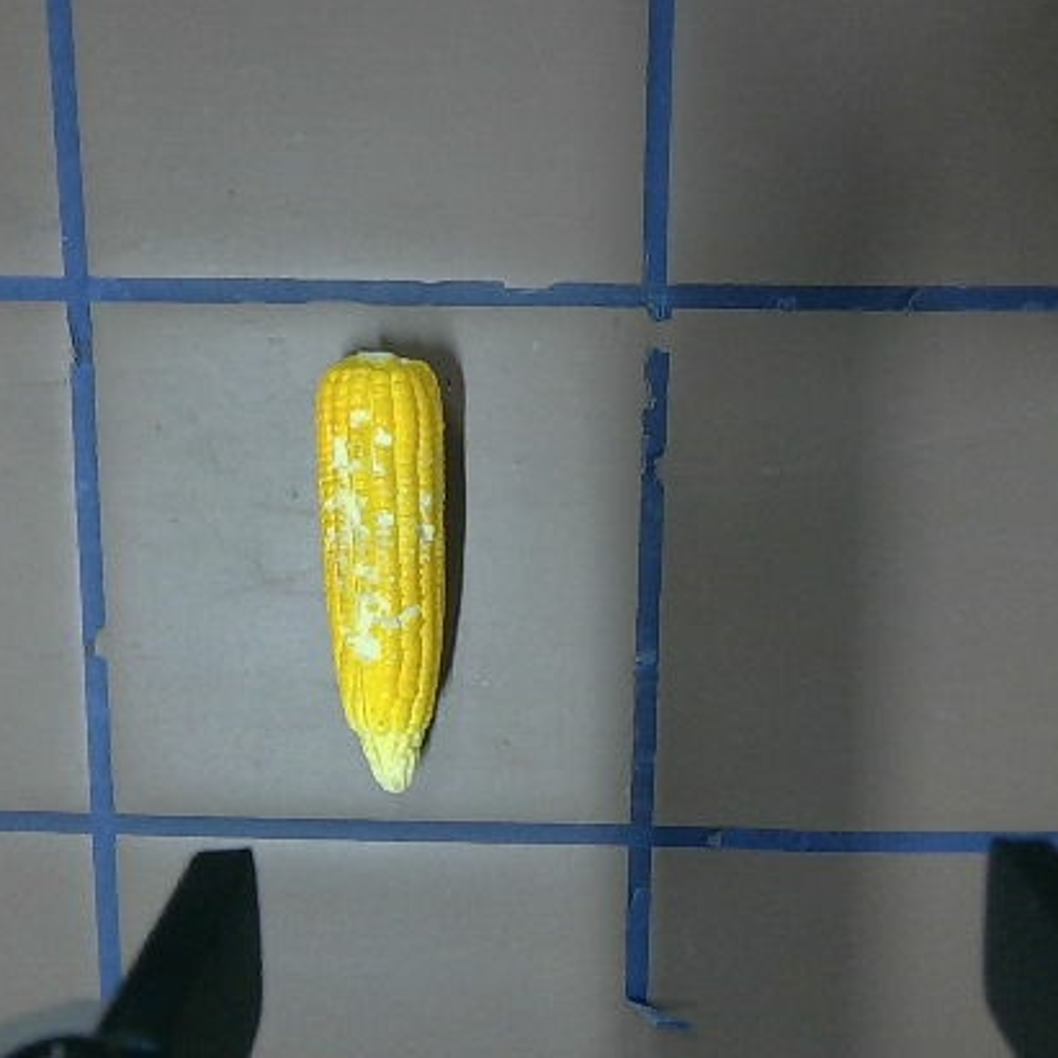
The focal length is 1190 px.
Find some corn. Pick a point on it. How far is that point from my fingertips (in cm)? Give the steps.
Where the fingertips would meet: at (611, 872), depth ≈ 16.0 cm
Corn: at (387, 570), depth ≈ 47.5 cm
Forward = object depth - fingertip depth = 47.5 - 16.0 = 31.5 cm
Right of the fingertips ≈ -6.6 cm
Down from the fingertips ≈ -0.6 cm
Straight-line distance = sqrt(forward^2 + right^2 + down^2) = sqrt(31.5^2 + (-6.6)^2 + (-0.6)^2) = 32.2 cm
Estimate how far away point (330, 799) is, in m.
0.533
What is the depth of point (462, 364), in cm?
49.8
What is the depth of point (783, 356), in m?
0.493
